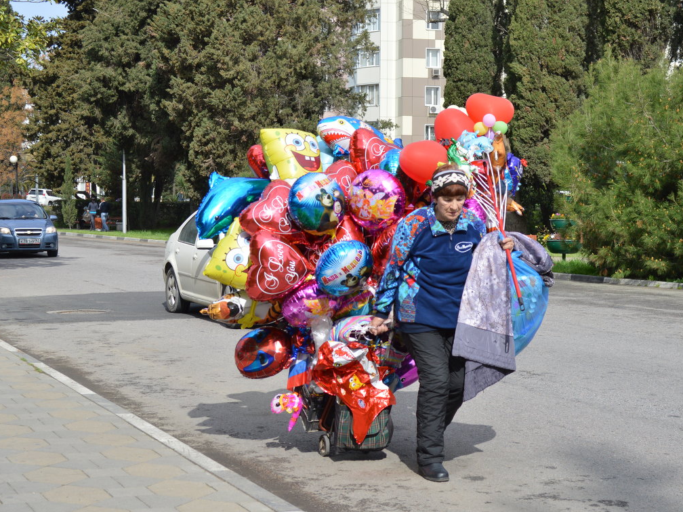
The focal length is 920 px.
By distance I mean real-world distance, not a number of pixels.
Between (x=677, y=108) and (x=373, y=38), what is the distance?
46990 millimetres

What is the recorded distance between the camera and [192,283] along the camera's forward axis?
534 inches

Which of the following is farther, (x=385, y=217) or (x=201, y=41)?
(x=201, y=41)

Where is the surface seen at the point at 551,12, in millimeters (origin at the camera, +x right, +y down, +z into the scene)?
(7530, -8718, 32822)

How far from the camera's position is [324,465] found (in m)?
5.99

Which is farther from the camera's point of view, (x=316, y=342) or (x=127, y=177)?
(x=127, y=177)

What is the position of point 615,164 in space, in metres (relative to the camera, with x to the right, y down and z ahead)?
(6.42, -2.13, 21.48)

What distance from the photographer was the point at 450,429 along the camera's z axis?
6.93 meters

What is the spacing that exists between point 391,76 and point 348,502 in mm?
62009

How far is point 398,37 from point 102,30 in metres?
25.6

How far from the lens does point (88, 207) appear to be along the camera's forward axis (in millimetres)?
52282

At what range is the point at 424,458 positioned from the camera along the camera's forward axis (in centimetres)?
557

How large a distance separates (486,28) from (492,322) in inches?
1356

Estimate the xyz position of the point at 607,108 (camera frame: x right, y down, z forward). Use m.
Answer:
(6.18, -3.44, 21.33)

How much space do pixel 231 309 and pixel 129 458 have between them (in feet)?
3.76

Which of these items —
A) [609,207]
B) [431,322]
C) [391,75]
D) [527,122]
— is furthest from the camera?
[391,75]

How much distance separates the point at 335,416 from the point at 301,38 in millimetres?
33824

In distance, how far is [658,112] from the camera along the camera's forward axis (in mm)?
20456

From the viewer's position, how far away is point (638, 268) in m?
21.3

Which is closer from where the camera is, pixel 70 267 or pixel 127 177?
pixel 70 267

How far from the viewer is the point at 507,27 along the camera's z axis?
3672cm

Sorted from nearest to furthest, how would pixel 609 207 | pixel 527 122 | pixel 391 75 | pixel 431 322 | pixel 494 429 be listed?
1. pixel 431 322
2. pixel 494 429
3. pixel 609 207
4. pixel 527 122
5. pixel 391 75

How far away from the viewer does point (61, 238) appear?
137 ft
